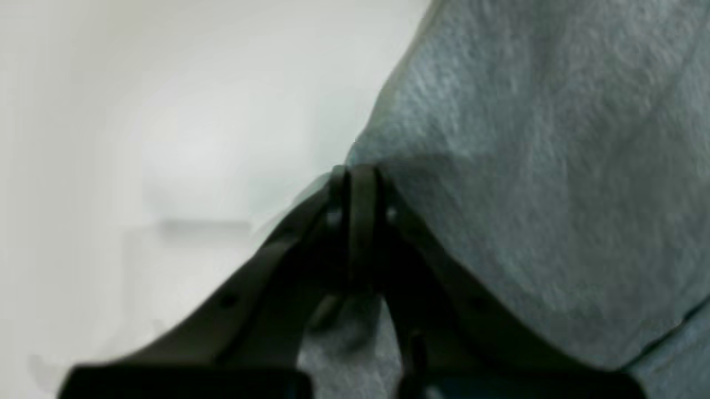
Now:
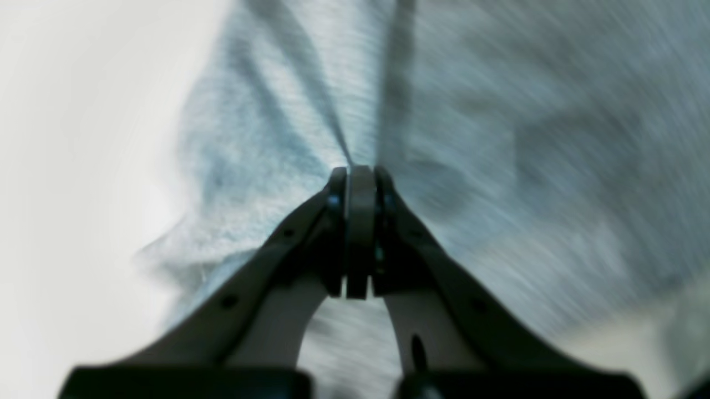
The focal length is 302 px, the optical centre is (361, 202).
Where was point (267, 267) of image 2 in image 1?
on the gripper
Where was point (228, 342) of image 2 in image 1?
on the gripper
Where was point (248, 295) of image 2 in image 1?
on the gripper
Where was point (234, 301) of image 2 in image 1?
on the gripper
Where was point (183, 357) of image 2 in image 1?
on the gripper
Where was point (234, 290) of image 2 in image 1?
on the gripper
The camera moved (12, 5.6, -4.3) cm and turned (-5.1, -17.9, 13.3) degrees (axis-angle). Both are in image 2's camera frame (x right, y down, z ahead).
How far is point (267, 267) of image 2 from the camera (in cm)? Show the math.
Match in image 1: it moves with the camera, so can't triangulate
Estimated depth ≈ 7.2 cm
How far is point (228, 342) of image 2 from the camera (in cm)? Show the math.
Match in image 1: it moves with the camera, so can't triangulate
Estimated depth ≈ 5.4 cm
